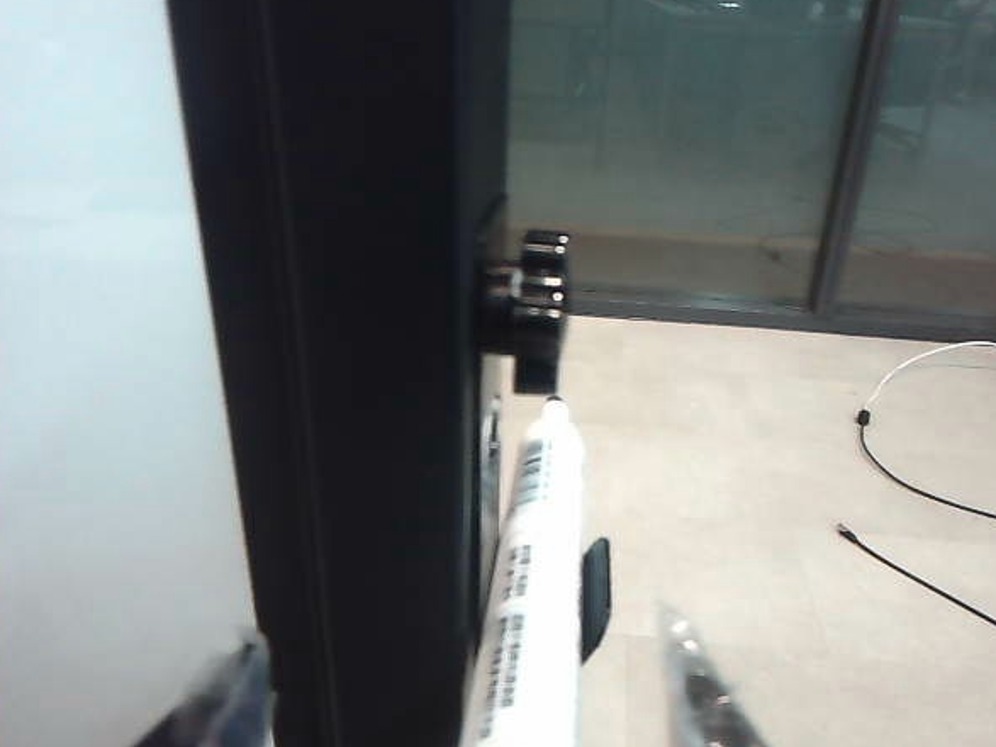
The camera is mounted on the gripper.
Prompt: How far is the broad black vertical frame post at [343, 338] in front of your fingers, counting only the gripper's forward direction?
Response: ~0.5 inches

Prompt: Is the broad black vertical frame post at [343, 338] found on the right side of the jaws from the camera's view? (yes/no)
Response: no

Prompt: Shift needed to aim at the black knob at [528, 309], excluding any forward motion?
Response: right: 0.3 inches / up: 1.5 inches

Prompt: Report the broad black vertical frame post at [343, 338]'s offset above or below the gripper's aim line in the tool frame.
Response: up: 1.5 inches

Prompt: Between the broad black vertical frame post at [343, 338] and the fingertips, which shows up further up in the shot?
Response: the broad black vertical frame post at [343, 338]

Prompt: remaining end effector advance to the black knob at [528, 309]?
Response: ~0.8 inches

